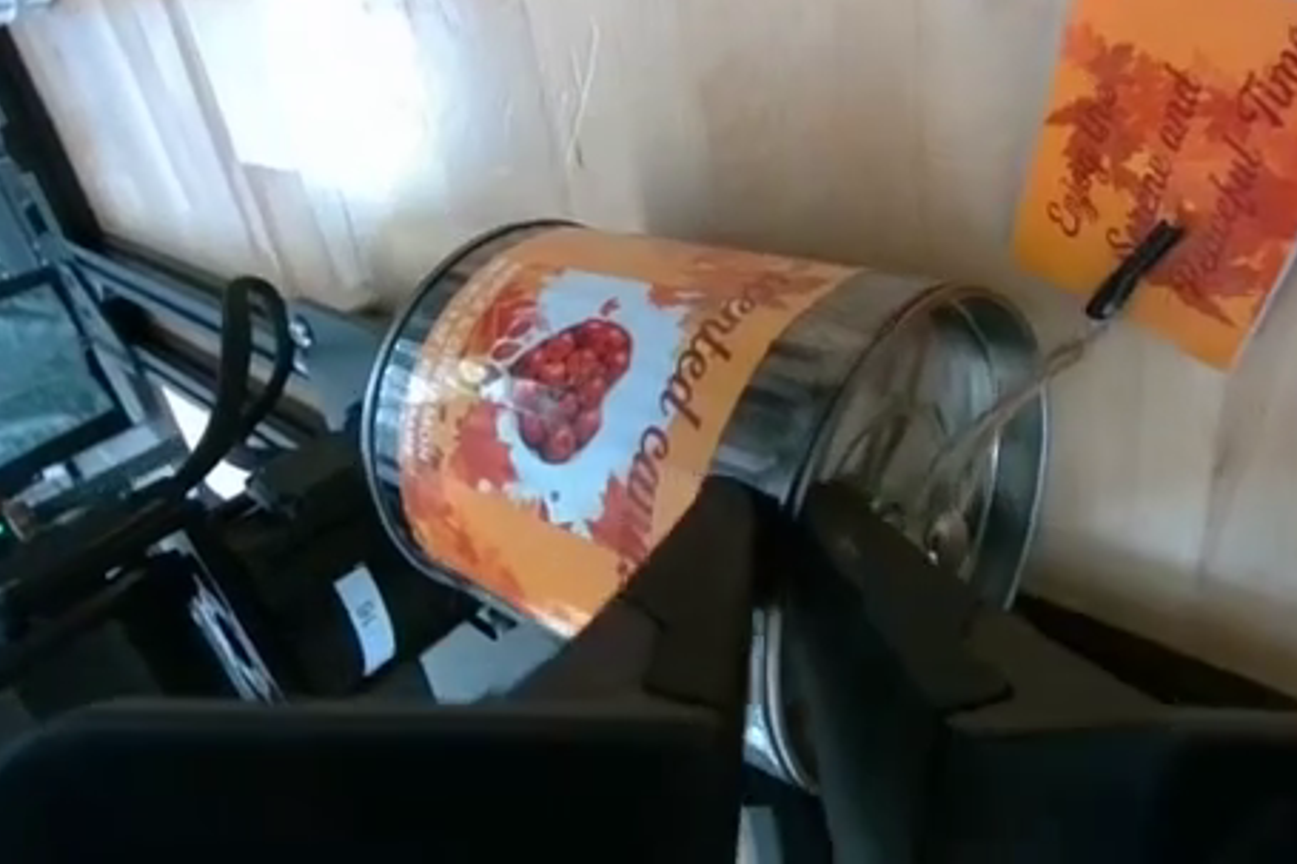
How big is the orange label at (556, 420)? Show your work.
Physical size: about 5.9 cm
Edges: (453, 570), (679, 244)
Apparent size = sqrt((679 - 453)^2 + (570 - 244)^2) = 397 px
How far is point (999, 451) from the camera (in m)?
0.15
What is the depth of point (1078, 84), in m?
0.12
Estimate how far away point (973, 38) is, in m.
0.13
